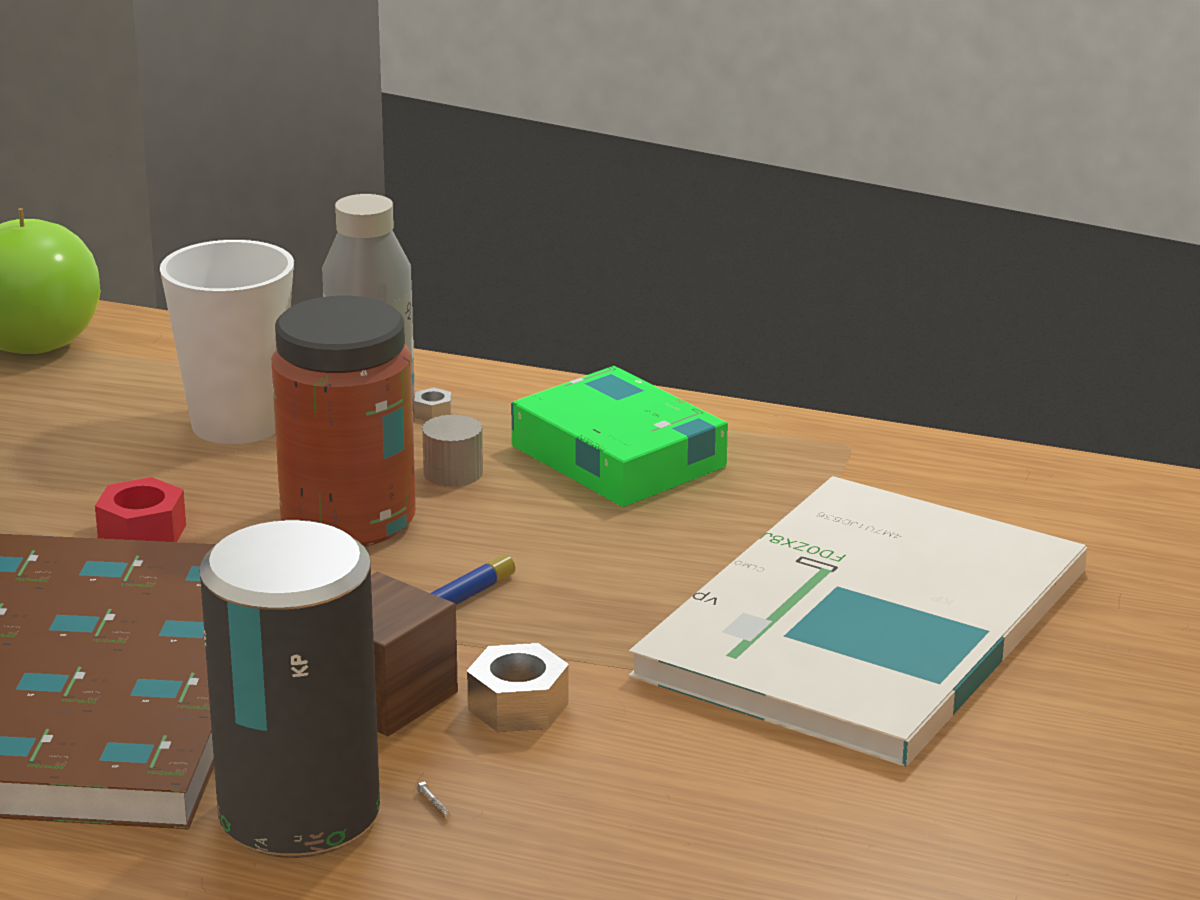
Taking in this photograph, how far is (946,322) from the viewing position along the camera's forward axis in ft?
11.970

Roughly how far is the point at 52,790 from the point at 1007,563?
45.8cm

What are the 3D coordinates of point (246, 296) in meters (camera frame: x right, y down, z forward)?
(-0.181, -0.078, 1.310)

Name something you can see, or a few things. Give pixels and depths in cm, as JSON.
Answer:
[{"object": "cap", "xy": [452, 450], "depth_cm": 130.5}, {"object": "can", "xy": [291, 687], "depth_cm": 98.6}]

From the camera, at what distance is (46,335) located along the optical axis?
1.428 m

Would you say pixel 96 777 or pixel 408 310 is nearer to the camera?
pixel 96 777

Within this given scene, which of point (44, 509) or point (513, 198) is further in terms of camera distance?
point (513, 198)

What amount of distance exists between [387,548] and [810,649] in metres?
0.230

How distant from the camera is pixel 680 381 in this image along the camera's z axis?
3467 mm

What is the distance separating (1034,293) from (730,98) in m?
0.715

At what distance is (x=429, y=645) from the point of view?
1.110 m

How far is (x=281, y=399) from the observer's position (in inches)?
48.32

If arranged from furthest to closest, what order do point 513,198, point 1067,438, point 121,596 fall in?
point 513,198 > point 1067,438 > point 121,596

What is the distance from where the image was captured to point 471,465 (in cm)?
131.3

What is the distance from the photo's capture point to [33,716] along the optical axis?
1083 mm

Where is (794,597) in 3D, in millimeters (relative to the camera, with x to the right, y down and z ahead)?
(90, 68, 1187)

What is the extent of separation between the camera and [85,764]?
1051 mm

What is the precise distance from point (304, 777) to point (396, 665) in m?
0.101
